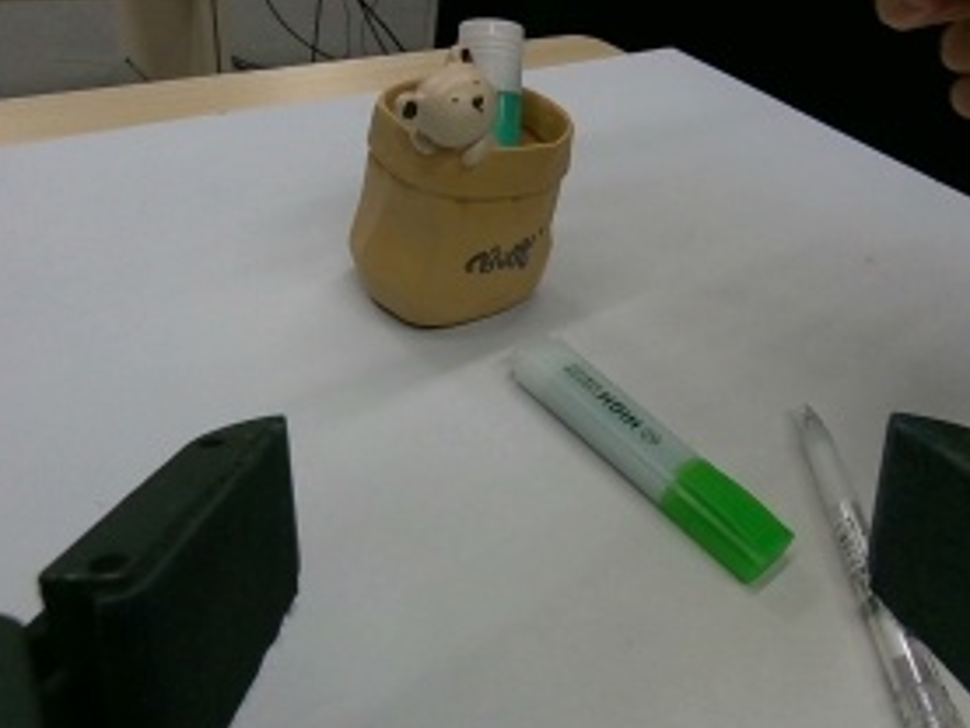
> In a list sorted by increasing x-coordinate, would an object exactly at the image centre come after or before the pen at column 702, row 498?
before
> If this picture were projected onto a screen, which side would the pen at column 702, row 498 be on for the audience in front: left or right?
right
